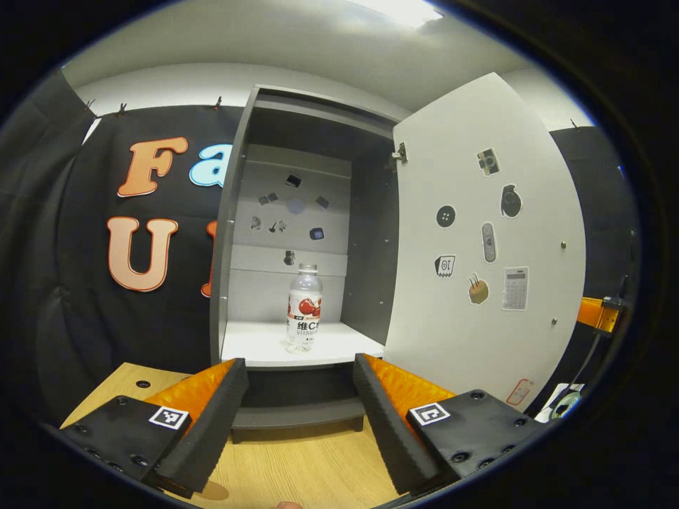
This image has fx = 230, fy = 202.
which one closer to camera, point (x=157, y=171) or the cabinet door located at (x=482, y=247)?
The cabinet door located at (x=482, y=247).

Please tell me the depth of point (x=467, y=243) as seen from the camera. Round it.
31 centimetres.

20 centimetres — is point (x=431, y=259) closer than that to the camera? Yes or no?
No.

